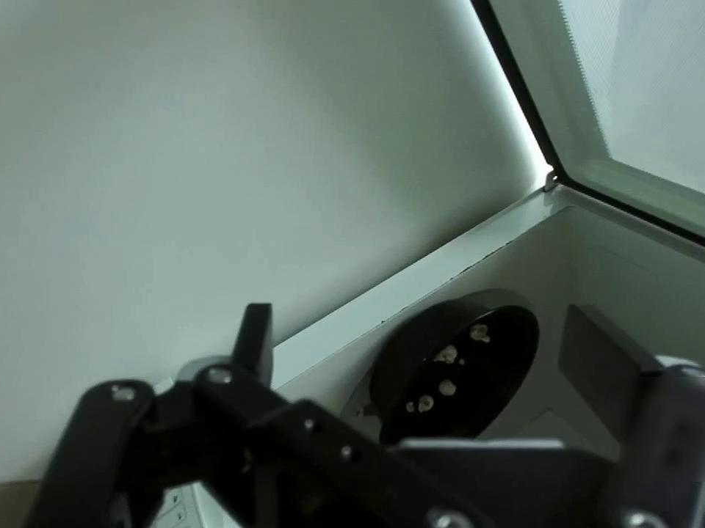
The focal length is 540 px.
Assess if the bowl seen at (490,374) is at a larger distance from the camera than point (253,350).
Yes

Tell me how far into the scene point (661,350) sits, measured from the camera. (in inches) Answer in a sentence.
Point (661,350) sits 22 inches from the camera.

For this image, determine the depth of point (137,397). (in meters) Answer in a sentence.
The z-distance from the camera to point (137,397) is 0.10 meters.

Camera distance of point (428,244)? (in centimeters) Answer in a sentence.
Point (428,244) has a depth from the camera of 54 centimeters.

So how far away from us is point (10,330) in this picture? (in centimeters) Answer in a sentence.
Along the camera's viewing axis, point (10,330) is 34 centimeters out.

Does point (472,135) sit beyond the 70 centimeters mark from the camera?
No

